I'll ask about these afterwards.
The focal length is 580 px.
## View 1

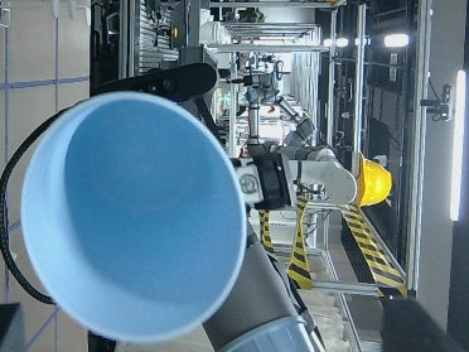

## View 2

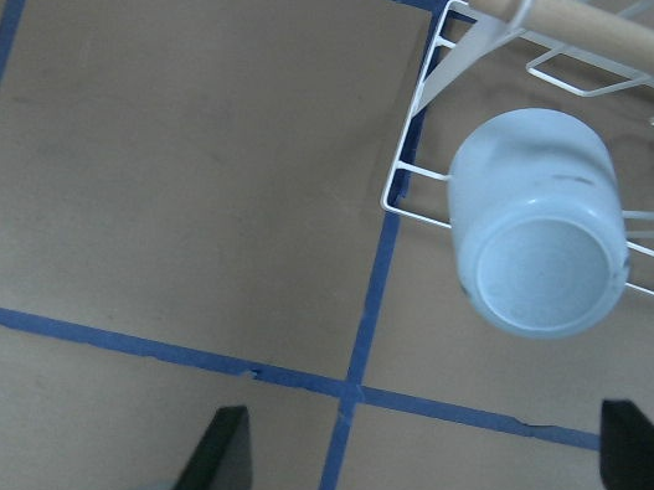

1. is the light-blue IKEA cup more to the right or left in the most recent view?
right
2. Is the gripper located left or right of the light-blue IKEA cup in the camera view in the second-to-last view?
right
